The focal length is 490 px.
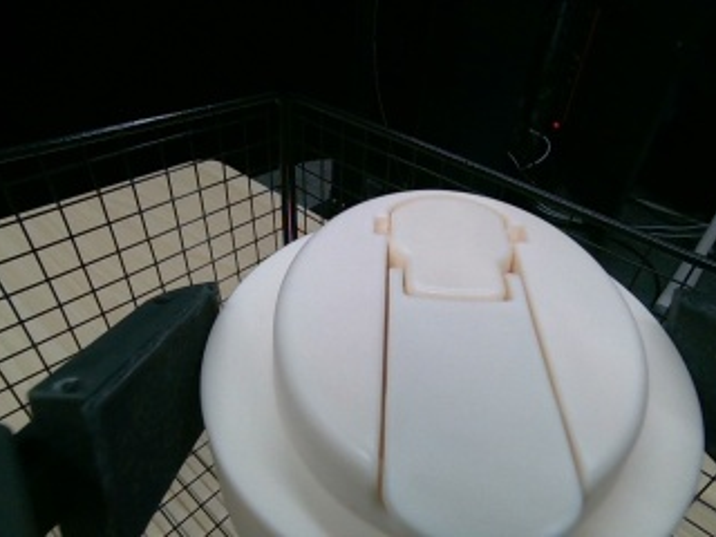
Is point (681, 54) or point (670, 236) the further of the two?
point (670, 236)

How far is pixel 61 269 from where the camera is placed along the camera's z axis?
37.2cm

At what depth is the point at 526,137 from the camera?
1.642 meters

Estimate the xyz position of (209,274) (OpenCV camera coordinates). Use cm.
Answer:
(-11.2, 0.4, 37.6)

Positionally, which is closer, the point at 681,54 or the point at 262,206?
the point at 262,206

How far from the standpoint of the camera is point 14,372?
296mm

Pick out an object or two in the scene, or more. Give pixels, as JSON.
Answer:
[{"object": "white lid", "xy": [455, 370]}]

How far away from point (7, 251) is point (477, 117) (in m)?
1.294

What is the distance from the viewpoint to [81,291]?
0.354 m

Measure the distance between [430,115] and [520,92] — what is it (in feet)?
0.959

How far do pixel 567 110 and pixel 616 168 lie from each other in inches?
17.06

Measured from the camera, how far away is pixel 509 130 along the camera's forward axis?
55.13 inches

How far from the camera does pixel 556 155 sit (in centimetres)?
177.0

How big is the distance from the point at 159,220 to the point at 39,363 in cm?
16.3

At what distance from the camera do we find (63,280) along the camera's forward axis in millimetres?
362

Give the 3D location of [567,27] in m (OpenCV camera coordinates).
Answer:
(0.694, -0.798, 1.559)

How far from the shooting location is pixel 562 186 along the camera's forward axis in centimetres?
176.2
